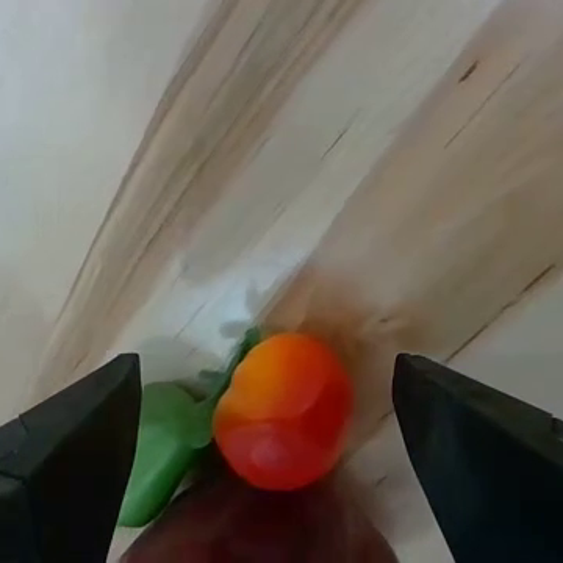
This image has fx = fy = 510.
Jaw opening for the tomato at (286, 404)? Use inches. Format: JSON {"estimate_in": 1.0}
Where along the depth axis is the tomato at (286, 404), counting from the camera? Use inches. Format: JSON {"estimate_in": 4.0}
